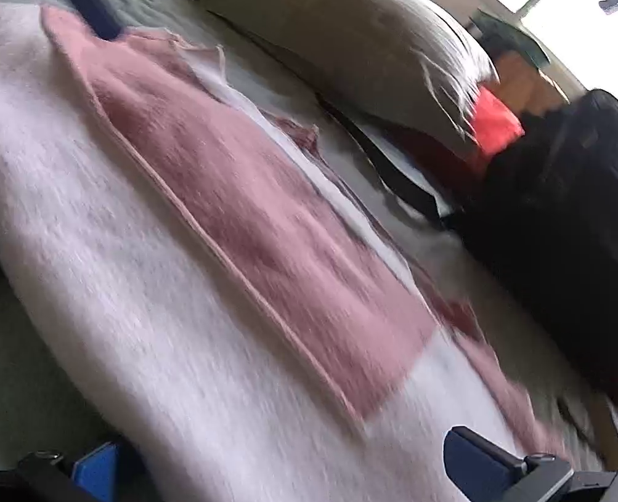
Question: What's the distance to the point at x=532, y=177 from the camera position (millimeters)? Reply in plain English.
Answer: Looking through the camera, the point at x=532, y=177 is about 453 mm away.

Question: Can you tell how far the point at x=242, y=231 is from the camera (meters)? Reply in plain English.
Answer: The point at x=242, y=231 lies at roughly 0.211 m from the camera.

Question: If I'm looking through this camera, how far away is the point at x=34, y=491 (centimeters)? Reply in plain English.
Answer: The point at x=34, y=491 appears at a camera distance of 6.5 cm.

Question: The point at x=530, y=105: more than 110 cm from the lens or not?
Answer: yes

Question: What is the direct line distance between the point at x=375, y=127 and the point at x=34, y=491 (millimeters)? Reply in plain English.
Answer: The distance separating the point at x=375, y=127 and the point at x=34, y=491 is roughly 583 mm.

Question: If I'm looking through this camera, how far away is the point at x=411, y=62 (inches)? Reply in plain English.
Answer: From the viewpoint of this photo, the point at x=411, y=62 is 22.0 in away.

